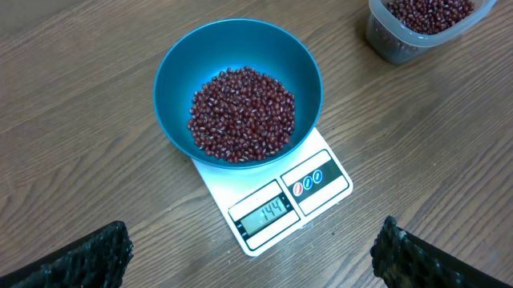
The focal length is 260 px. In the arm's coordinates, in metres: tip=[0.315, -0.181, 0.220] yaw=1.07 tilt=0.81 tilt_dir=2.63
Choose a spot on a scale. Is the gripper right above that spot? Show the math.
Scale: at (271, 197)
Going straight down, the gripper lands at: (253, 239)
Gap right in the picture ≈ 0.021 m
Gap up in the picture ≈ 0.048 m
Picture right, in the arm's axes = (cos(yaw), sin(yaw)) = (cos(1.07), sin(1.07)) = (0.480, 0.877)
Picture up, in the arm's axes = (-sin(yaw), cos(yaw)) = (-0.877, 0.480)
Move = gap right · picture right + gap up · picture up = 0.021 · (0.480, 0.877) + 0.048 · (-0.877, 0.480) = (-0.032, 0.041) m
Target = tip + move = (0.315, -0.181) + (-0.032, 0.041) = (0.283, -0.140) m
Length of the move = √((-0.032)² + 0.041²) = 0.052 m
Lined up (within 0.02 m)? 0.052 ≥ 0.02, so no
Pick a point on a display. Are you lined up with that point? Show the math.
Display: at (262, 216)
Going straight down, the gripper lands at: (253, 239)
Gap right in the picture ≈ 0.010 m
Gap up in the picture ≈ 0.026 m
Picture right, in the arm's axes = (cos(yaw), sin(yaw)) = (cos(1.07), sin(1.07)) = (0.480, 0.877)
Picture up, in the arm's axes = (-sin(yaw), cos(yaw)) = (-0.877, 0.480)
Move = gap right · picture right + gap up · picture up = 0.010 · (0.480, 0.877) + 0.026 · (-0.877, 0.480) = (-0.018, 0.021) m
Target = tip + move = (0.315, -0.181) + (-0.018, 0.021) = (0.297, -0.160) m
Length of the move = √((-0.018)² + 0.021²) = 0.028 m
Lined up (within 0.02 m)? 0.028 ≥ 0.02, so no
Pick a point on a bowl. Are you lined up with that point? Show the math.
Bowl: at (234, 43)
Going straight down, the gripper lands at: (253, 239)
Gap right in the picture ≈ -0.026 m
Gap up in the picture ≈ 0.218 m
Picture right, in the arm's axes = (cos(yaw), sin(yaw)) = (cos(1.07), sin(1.07)) = (0.480, 0.877)
Picture up, in the arm's axes = (-sin(yaw), cos(yaw)) = (-0.877, 0.480)
Move = gap right · picture right + gap up · picture up = -0.026 · (0.480, 0.877) + 0.218 · (-0.877, 0.480) = (-0.204, 0.082) m
Target = tip + move = (0.315, -0.181) + (-0.204, 0.082) = (0.111, -0.099) m
Length of the move = √((-0.204)² + 0.082²) = 0.220 m
Lined up (within 0.02 m)? 0.220 ≥ 0.02, so no
